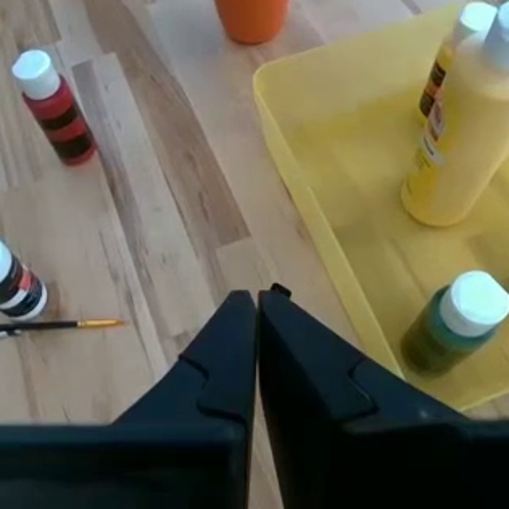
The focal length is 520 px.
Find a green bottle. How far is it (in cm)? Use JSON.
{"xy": [456, 324], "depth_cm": 25.0}
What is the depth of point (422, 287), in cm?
35.3
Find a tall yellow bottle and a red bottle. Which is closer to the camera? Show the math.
Tall yellow bottle: at (475, 116), depth: about 27.1 cm
Red bottle: at (53, 107), depth: about 37.3 cm
Compare the depths: 27.1 < 37.3
Closer: tall yellow bottle
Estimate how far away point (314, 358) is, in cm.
7.2
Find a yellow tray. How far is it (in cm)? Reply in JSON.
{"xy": [331, 171], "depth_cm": 40.5}
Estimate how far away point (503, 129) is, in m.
0.274
